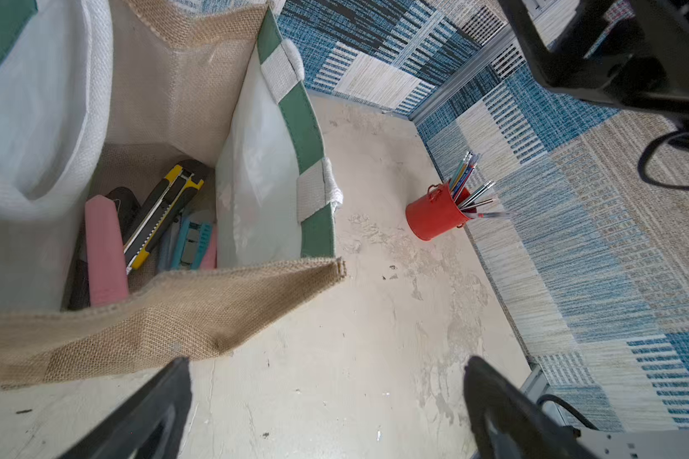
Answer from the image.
In the pointing direction, the distance still to close between the jaws and the yellow-and-black art knife is 22.6 cm.
The TCP must translate sideways to align with the yellow-and-black art knife, by 19.1 cm left.
